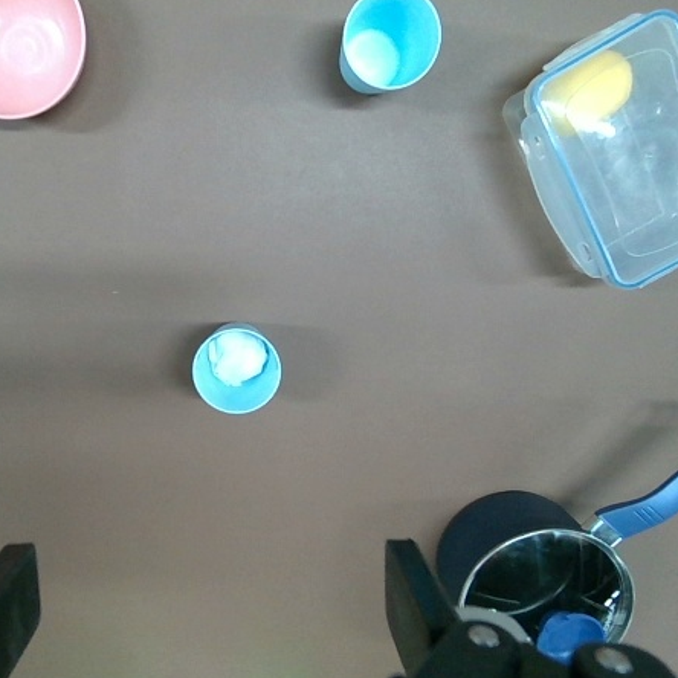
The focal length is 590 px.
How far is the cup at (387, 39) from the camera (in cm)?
50.9
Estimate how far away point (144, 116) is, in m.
0.542
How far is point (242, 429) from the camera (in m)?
0.612
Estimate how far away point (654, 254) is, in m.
0.514
